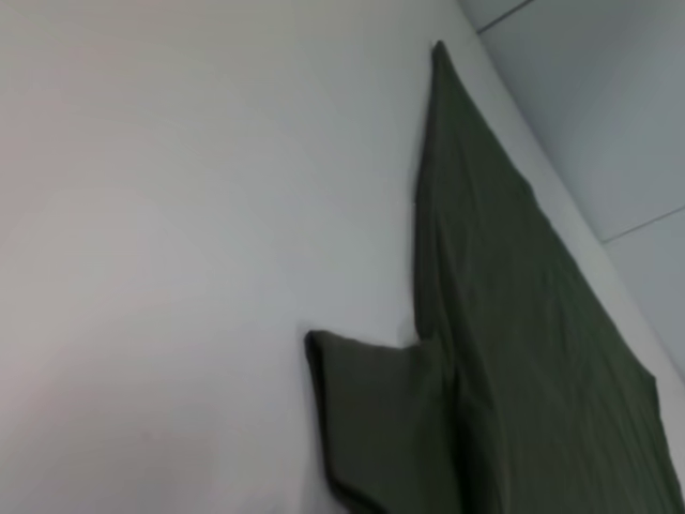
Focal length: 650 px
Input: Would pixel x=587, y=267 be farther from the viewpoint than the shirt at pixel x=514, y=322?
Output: Yes.
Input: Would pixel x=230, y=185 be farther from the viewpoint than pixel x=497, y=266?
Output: No.
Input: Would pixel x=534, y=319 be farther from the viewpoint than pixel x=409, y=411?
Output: Yes.
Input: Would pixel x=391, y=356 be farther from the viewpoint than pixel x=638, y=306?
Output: No.
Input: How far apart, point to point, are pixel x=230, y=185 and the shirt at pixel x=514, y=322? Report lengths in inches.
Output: Somewhere around 11.4 inches.
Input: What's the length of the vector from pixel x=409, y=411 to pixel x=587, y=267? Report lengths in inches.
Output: That's roughly 25.3 inches.
